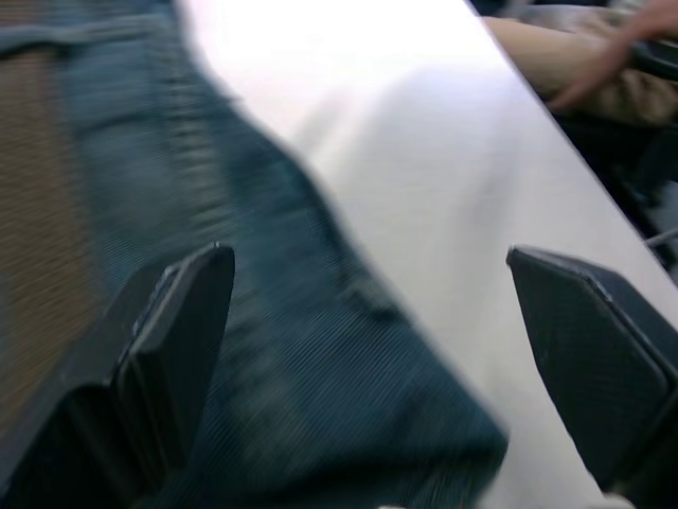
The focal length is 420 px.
Operator: How far does the surface at (338, 457) lie from the point of view of this shot in inches?
Robot: 3.8 in.
Operator: How far does the surface at (662, 321) lie from the point of view of this shot in inches?
Robot: 2.5 in.
Operator: How far does the surface at (671, 431) lie from the point of view of this shot in inches?
Robot: 2.3 in.
Operator: How far does the surface at (604, 488) lie from the point of view of this shot in inches?
Robot: 2.7 in.
Operator: How far does the surface at (617, 487) lie from the point of view of this shot in inches?
Robot: 2.6 in.
Operator: How far does the surface at (272, 423) lie from the point of view of this shot in inches?
Robot: 4.0 in.
Operator: how far is the surface at (338, 457) from the surface at (671, 431) in real life
I need it in inches.
Robot: 2.5 in.
Operator: Report the depth value at the surface at (628, 345). I need it in inches.
Robot: 2.4 in.
